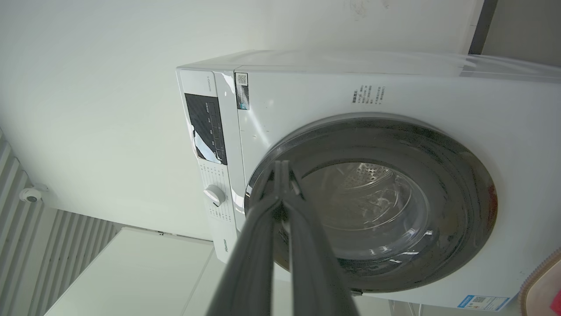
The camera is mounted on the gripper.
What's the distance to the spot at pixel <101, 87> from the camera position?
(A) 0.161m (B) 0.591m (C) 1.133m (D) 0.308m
(C)
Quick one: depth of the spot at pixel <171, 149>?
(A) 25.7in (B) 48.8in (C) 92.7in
(B)
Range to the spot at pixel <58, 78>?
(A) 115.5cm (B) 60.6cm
(A)
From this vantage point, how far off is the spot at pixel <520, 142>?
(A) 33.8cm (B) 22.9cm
(A)
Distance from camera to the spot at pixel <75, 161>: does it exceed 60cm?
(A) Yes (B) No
(A)
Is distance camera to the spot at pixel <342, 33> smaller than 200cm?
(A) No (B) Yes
(B)
